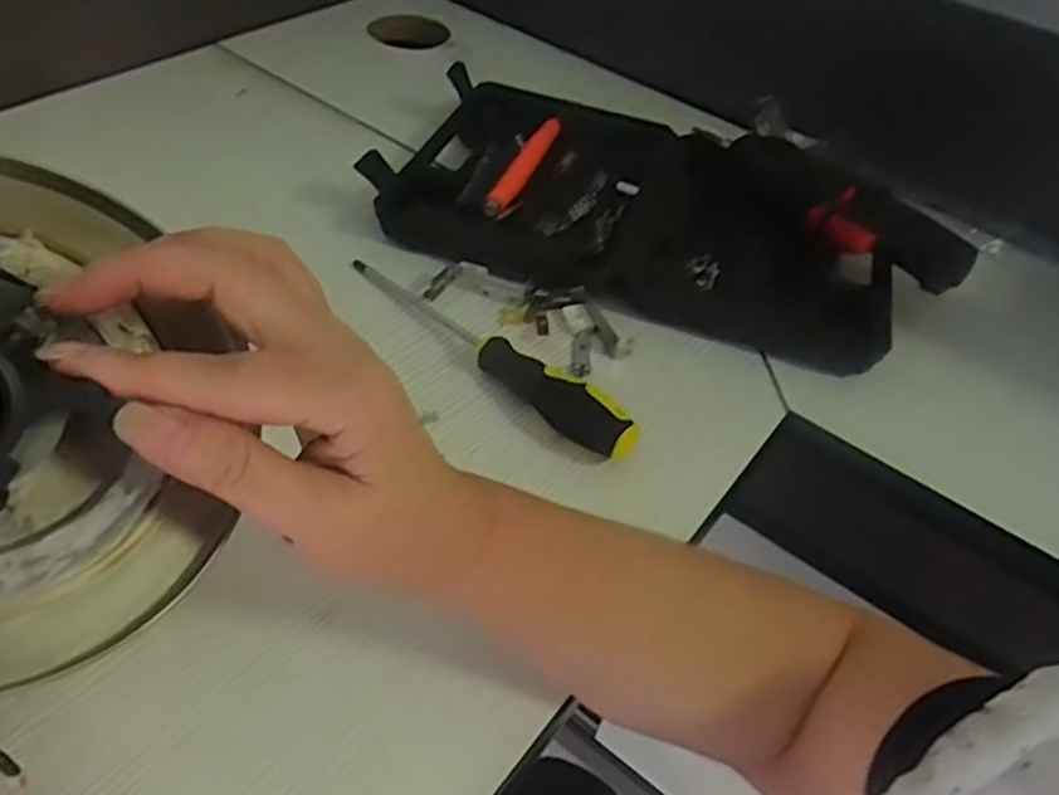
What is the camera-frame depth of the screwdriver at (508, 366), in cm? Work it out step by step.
Opposite edges: (353, 261), (633, 447)
True size parallel to the image plane ≈ 19.7 cm
Size in the image = √((633 - 353)² + (447 - 261)²) = 336 px
Focal length ≈ 780 px
Depth = focal length · true size / size in the image = 780 · 19.7 / 336 = 45.7 cm
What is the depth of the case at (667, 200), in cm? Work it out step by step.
Opposite edges: (434, 130), (960, 285)
True size parallel to the image plane ≈ 38.4 cm
Size in the image = √((960 - 434)² + (285 - 130)²) = 548 px
Depth = focal length · true size / size in the image = 780 · 38.4 / 548 = 54.7 cm
